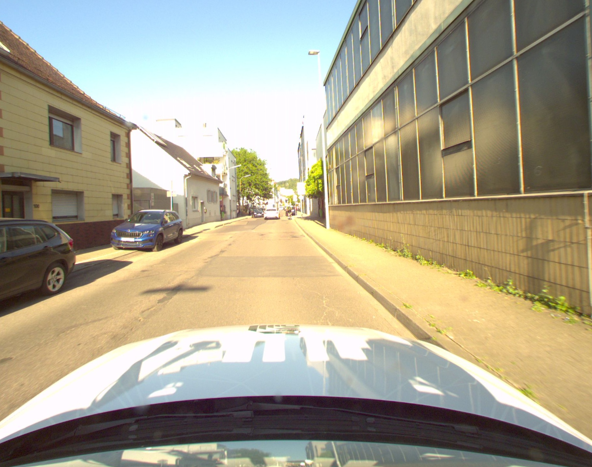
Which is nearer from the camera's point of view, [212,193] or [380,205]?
[380,205]

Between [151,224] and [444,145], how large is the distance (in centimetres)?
1086

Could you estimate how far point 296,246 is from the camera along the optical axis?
12271 millimetres

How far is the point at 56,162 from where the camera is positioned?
10.6 m

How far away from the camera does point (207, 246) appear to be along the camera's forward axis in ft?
42.9

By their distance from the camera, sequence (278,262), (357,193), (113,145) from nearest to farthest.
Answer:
(278,262), (357,193), (113,145)

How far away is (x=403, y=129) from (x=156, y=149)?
21876 mm

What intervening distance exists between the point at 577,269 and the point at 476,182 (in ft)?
6.98

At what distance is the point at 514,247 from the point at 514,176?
102 cm

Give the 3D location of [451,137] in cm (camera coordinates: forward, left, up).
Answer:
(617, -296, 185)

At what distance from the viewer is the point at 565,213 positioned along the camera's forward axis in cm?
391

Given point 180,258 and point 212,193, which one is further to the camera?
point 212,193

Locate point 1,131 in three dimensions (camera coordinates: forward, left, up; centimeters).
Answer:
(830, 870, 297)

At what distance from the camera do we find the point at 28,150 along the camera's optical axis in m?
9.28

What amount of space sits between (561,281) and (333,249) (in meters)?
6.55

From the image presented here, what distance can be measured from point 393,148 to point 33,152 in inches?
450

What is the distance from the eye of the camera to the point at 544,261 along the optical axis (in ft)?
14.1

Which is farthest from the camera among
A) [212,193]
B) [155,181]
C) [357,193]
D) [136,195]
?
[212,193]

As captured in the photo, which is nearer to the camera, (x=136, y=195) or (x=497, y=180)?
(x=497, y=180)

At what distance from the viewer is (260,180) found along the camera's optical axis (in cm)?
7060

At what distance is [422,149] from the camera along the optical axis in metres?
7.31

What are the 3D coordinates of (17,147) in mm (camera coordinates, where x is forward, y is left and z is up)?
(8848, 8706, 2637)

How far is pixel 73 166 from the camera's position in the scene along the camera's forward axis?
37.5 ft
